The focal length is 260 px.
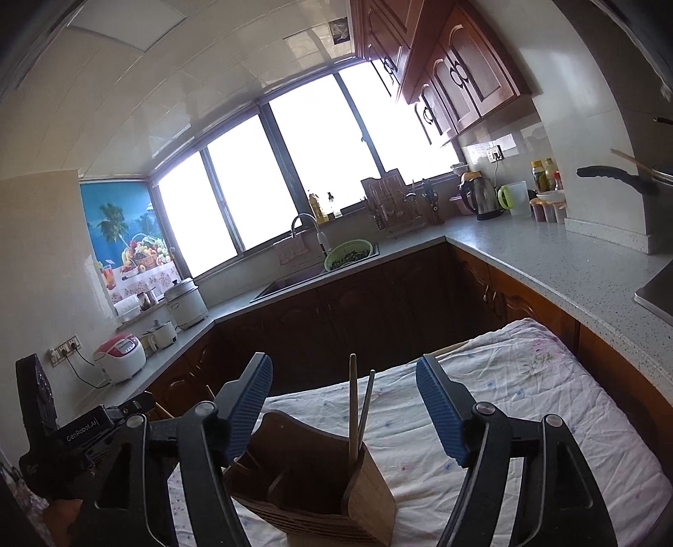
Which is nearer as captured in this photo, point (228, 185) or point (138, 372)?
point (138, 372)

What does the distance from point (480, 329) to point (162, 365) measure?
59.51 inches

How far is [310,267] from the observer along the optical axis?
1.819 meters

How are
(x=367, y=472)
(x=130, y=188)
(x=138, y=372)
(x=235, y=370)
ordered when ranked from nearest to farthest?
(x=367, y=472)
(x=138, y=372)
(x=235, y=370)
(x=130, y=188)

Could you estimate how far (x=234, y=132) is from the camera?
1826mm

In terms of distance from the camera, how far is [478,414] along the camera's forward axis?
0.224ft

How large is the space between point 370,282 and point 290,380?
80.8 cm

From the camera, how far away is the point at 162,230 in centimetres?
204.5

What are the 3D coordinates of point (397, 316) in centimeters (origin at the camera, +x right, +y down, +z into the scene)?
(29.2, 14.5, 133.7)

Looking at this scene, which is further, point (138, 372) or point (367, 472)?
point (138, 372)

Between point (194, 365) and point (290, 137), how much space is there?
70.34 inches

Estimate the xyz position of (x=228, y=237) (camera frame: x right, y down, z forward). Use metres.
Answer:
(-1.004, -0.457, 2.104)

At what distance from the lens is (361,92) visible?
163.8cm

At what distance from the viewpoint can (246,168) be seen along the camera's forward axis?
192.3cm

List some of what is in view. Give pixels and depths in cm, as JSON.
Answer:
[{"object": "light stick", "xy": [352, 404], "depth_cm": 16.6}, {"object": "grey counter", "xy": [547, 261], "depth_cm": 50.0}, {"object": "wooden utensil holder", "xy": [320, 484], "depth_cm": 19.2}]

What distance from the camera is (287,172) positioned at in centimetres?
189.3

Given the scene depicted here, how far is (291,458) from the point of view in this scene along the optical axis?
0.694 feet

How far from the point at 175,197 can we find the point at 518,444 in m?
2.756
